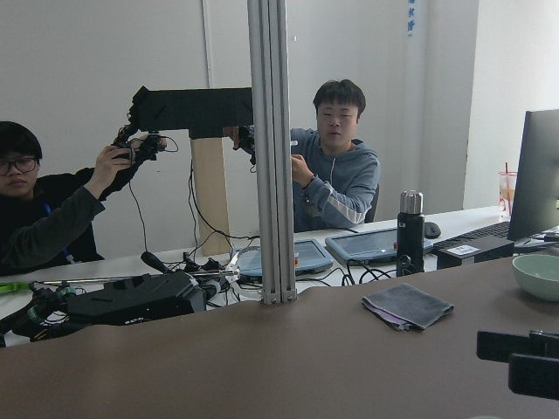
The vector from the surface at (32, 269) to the surface at (153, 333) has a length of 3 feet.
From the lens, the surface at (212, 284) is about 4 feet away.
Judging by eye, the surface at (63, 106) is 8 feet from the camera.
The extra depth of the surface at (243, 97) over the surface at (153, 333) is 2 feet.
When the surface at (538, 239) and the surface at (402, 124) are compared by camera distance, the farther is the surface at (402, 124).
Measured from the camera, the surface at (32, 269) is 4 feet away.
The real-world distance between the surface at (402, 124) and the surface at (243, 97) is approximately 6 feet.
